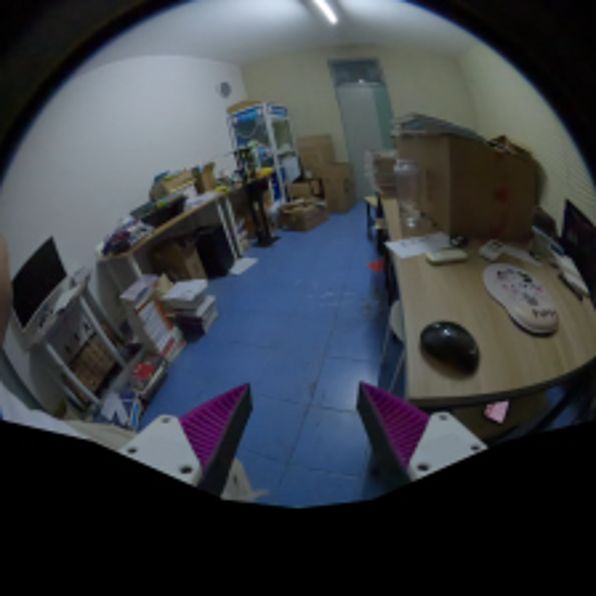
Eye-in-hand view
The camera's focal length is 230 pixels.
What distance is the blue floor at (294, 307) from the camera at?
Around 64.0 inches
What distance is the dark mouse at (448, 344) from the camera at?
Around 10.4 inches
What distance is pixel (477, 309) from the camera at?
Around 13.1 inches
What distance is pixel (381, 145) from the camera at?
Around 116.7 inches
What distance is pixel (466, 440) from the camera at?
Around 2.6 inches
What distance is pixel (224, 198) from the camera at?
Around 83.3 inches
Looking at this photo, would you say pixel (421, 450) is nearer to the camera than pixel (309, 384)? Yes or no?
Yes
